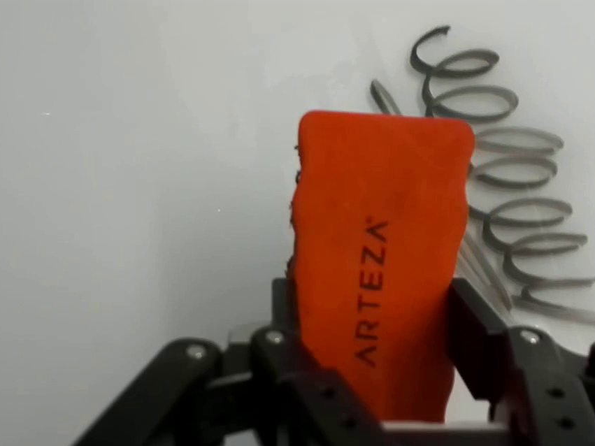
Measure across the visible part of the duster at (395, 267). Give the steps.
Physical size ≈ 4.9 cm
Endpoints: (293, 259), (454, 272)
Size in pixels = √((454 − 293)² + (272 − 259)²) = 162 px
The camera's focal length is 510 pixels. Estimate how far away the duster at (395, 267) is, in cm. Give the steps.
Distance from the camera = focal length × physical size ÷ size in pixels = 510 × 4.9 ÷ 162 = 15.4 cm
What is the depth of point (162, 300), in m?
0.313
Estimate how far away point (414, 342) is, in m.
0.161
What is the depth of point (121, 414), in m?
0.097
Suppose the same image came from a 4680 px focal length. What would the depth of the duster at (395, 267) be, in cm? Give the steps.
Distance from the camera = focal length × physical size ÷ size in pixels = 4680 × 4.9 ÷ 162 = 141.6 cm
